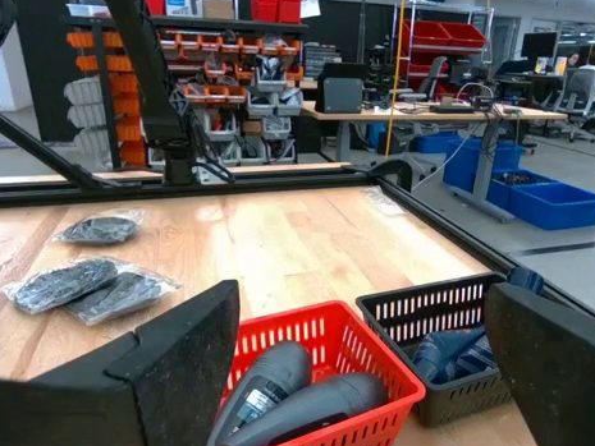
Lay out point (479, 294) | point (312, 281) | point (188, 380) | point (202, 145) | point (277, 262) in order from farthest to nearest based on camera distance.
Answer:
1. point (202, 145)
2. point (277, 262)
3. point (312, 281)
4. point (479, 294)
5. point (188, 380)

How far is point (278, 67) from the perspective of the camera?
222.1cm

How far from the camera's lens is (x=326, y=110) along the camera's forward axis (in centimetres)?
229.3

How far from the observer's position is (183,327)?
0.250ft

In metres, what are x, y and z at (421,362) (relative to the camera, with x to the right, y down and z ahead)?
(0.094, 0.105, 0.305)

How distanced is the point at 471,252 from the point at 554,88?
16.675ft

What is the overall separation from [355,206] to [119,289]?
399 millimetres

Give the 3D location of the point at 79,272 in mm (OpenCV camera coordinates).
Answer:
(-225, 52, 438)

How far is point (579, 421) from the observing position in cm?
6.8

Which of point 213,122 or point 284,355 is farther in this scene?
point 213,122

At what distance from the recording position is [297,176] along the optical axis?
78.9 centimetres

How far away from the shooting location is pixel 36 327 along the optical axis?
383 millimetres

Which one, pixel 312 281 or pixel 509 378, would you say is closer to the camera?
pixel 509 378

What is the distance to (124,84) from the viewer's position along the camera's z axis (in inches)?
93.78

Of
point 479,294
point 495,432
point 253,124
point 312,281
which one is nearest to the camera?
point 495,432

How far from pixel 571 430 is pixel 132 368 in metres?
0.076

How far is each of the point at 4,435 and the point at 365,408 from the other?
0.237 meters

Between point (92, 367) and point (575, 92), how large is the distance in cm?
589.2

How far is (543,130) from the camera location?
562.3 centimetres

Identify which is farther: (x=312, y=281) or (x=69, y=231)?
(x=69, y=231)

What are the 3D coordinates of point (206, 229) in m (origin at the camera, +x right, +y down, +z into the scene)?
(-0.128, 0.009, 0.596)

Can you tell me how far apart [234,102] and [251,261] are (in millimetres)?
1913

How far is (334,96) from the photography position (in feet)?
7.437
